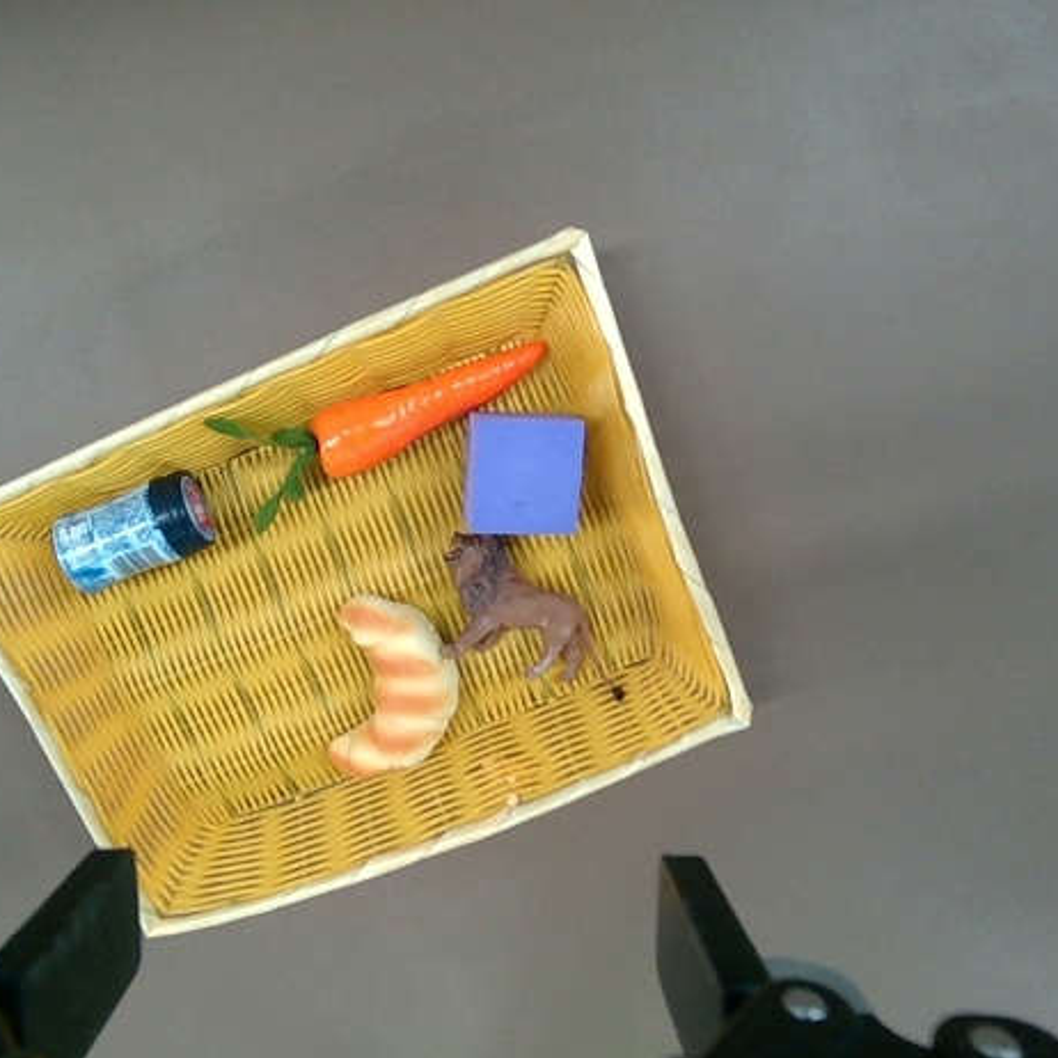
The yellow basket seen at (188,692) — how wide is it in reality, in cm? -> 38.1 cm
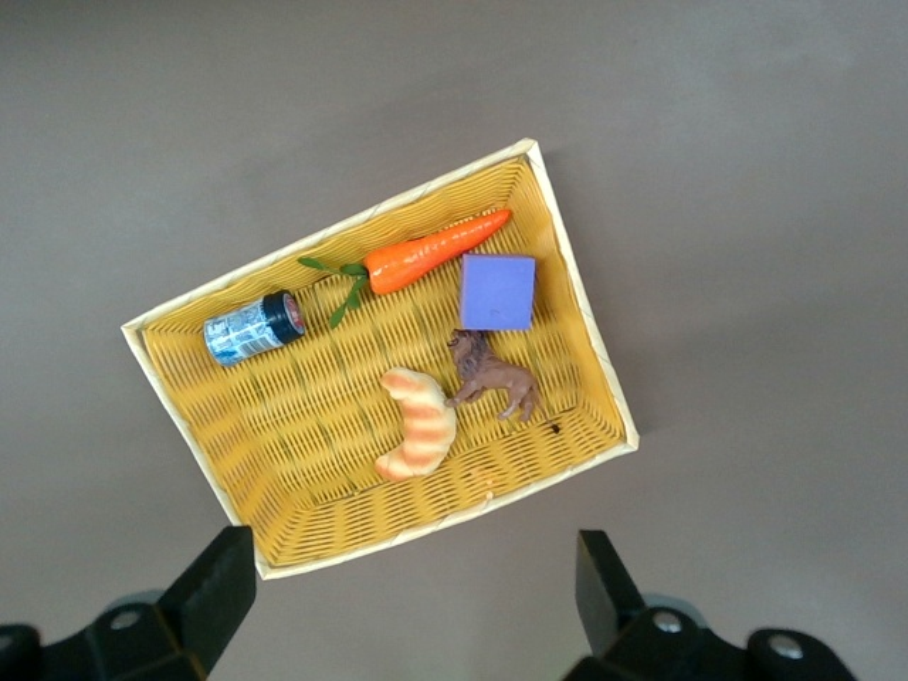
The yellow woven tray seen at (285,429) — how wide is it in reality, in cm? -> 38.2 cm
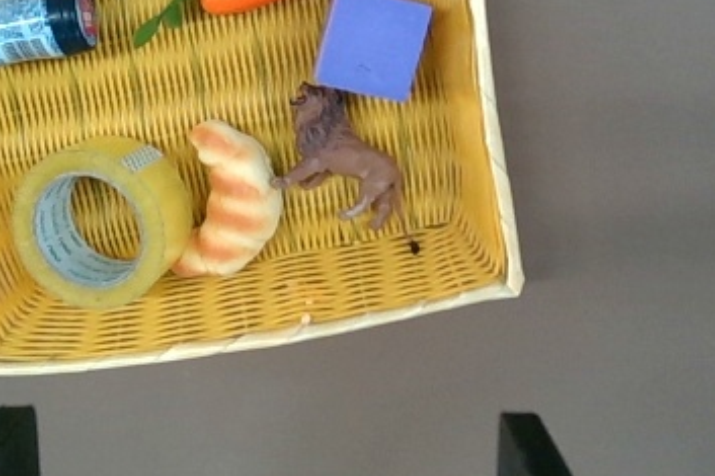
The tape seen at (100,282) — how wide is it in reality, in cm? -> 11.8 cm
